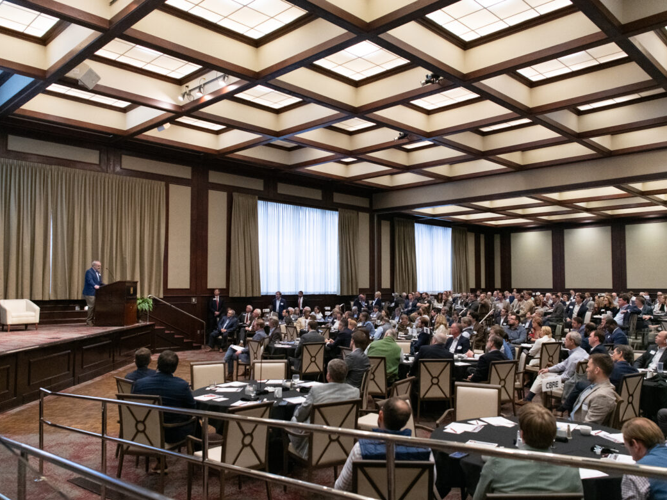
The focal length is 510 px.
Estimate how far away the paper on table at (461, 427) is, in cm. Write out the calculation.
Edge pixels: (445, 426), (481, 429)
Actual size ~ 25.9 cm
Size in the image = sqrt((481 - 445)**2 + (429 - 426)**2) = 36 px
Distance = focal length * actual size / size in the image = 510 * 25.9 / 36 = 366.9 cm
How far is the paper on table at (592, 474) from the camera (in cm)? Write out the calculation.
Edge pixels: (579, 472), (608, 475)
Actual size ~ 15.8 cm
Size in the image = sqrt((608 - 579)**2 + (475 - 472)**2) = 29 px
Distance = focal length * actual size / size in the image = 510 * 15.8 / 29 = 277.9 cm
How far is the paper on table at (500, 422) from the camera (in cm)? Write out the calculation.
Edge pixels: (479, 420), (516, 423)
Actual size ~ 27.7 cm
Size in the image = sqrt((516 - 479)**2 + (423 - 420)**2) = 37 px
Distance = focal length * actual size / size in the image = 510 * 27.7 / 37 = 381.8 cm
